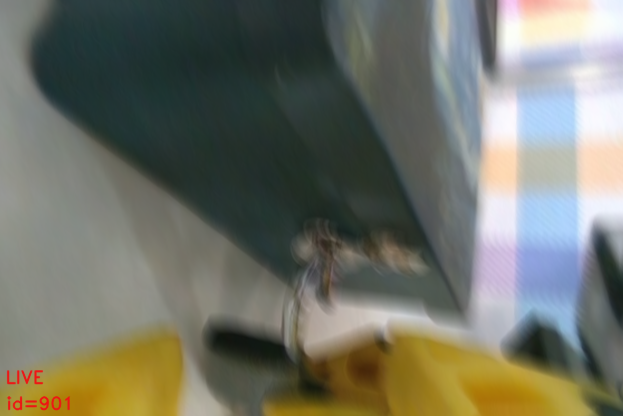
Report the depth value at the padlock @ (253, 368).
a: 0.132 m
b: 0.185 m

a

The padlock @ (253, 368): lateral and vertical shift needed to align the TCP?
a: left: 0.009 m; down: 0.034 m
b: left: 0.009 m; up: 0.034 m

a

